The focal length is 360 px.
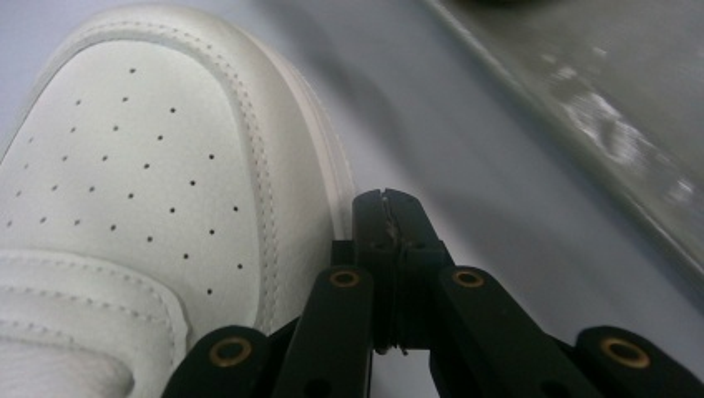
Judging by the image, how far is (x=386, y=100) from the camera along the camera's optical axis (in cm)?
13.5

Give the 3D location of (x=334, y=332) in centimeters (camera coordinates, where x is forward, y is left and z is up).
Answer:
(5.7, 0.3, -2.1)

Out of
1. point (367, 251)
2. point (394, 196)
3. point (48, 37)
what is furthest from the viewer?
point (48, 37)

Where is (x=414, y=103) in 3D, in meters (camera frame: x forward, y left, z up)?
(0.133, -0.023, 0.035)

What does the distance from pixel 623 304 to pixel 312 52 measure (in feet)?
0.46

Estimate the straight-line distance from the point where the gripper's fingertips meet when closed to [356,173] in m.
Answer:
0.03

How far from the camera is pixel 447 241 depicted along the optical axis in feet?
0.41

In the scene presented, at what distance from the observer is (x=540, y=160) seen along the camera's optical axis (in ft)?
0.41

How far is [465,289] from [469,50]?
9.9 cm

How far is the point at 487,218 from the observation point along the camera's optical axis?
0.410 ft

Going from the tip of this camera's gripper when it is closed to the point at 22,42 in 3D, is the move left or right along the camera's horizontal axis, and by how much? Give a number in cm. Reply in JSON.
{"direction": "left", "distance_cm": 15.4}

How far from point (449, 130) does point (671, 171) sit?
0.239 ft

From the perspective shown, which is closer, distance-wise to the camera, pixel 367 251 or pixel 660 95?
pixel 367 251

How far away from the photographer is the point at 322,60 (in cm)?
14.0

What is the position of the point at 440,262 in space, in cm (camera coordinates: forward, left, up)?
(7.7, -1.9, -1.4)

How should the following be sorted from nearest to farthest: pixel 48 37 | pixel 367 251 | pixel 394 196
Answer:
pixel 367 251, pixel 394 196, pixel 48 37

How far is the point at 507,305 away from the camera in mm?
62

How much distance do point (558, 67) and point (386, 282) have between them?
0.343 feet

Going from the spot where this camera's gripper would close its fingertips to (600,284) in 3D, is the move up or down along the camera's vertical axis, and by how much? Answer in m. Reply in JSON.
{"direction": "down", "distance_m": 0.022}

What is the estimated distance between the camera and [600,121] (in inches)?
4.82

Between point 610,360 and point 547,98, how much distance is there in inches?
3.84

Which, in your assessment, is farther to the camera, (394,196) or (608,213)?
(608,213)

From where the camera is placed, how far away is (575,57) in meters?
0.13

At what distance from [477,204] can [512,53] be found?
2.19 inches

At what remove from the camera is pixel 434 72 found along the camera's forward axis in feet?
0.44

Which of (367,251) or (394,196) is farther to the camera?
(394,196)

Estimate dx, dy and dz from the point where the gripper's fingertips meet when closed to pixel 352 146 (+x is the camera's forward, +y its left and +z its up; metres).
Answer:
(0.022, 0.008, 0.026)
